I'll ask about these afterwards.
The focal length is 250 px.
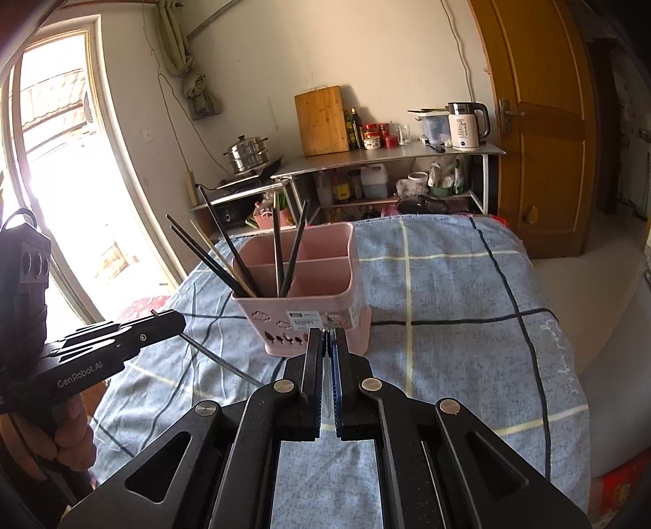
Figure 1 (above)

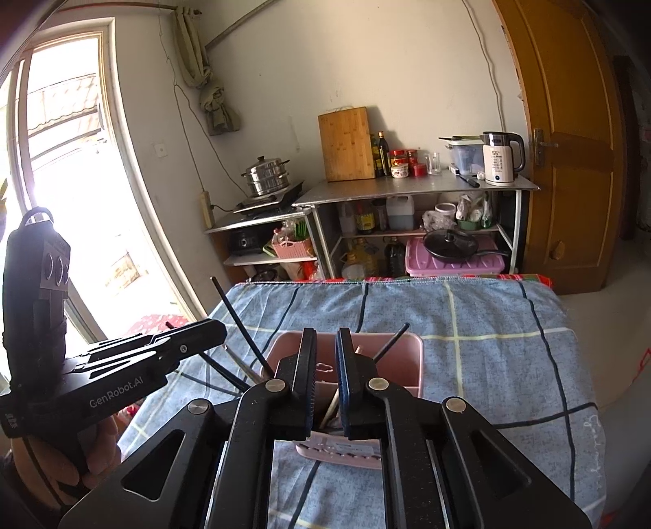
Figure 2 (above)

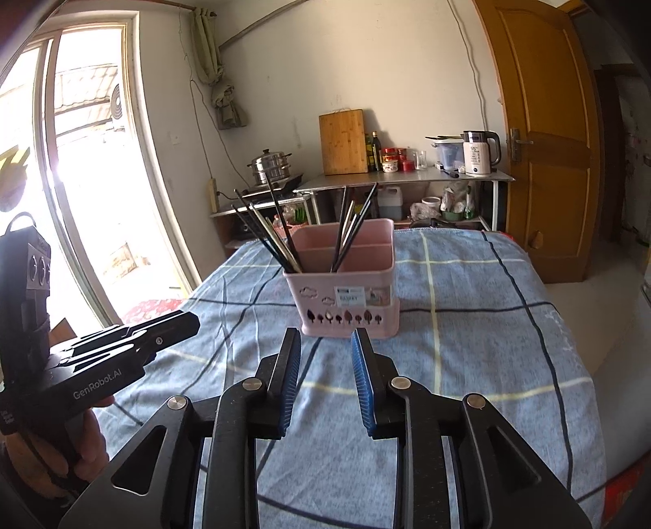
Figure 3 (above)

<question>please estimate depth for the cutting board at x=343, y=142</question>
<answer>1.49 m</answer>
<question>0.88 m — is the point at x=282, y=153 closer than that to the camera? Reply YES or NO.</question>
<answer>NO</answer>
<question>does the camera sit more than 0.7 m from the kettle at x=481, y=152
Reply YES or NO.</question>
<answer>YES</answer>
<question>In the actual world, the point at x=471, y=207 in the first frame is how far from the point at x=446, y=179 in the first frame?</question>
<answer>0.23 m</answer>
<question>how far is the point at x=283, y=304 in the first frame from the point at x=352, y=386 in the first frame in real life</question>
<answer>0.20 m</answer>
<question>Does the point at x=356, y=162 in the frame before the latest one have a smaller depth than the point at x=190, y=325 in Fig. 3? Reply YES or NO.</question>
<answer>NO</answer>
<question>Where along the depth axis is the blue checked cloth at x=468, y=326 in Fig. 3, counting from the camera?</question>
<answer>0.31 m</answer>
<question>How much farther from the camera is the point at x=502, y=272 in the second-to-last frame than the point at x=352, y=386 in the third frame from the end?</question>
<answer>0.99 m</answer>
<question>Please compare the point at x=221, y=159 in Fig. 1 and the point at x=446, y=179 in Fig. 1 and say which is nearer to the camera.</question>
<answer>the point at x=446, y=179 in Fig. 1</answer>
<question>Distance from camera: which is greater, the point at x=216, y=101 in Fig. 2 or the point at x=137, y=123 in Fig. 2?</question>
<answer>the point at x=216, y=101 in Fig. 2</answer>
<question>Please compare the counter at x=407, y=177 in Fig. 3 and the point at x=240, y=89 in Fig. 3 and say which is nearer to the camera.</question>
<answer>the counter at x=407, y=177 in Fig. 3</answer>
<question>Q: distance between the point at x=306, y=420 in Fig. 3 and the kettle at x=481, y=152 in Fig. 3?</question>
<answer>1.29 m</answer>
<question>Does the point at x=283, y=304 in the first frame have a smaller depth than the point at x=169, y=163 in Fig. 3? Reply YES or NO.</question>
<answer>YES</answer>
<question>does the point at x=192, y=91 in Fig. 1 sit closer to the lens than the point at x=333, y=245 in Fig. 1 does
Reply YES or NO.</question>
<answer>NO</answer>
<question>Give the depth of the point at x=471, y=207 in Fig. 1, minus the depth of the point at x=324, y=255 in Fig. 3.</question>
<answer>0.92 m</answer>
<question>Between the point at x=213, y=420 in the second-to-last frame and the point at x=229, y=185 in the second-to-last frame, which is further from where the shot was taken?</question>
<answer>the point at x=229, y=185 in the second-to-last frame</answer>
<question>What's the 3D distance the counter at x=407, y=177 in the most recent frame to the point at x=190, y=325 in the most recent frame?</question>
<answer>1.31 m</answer>
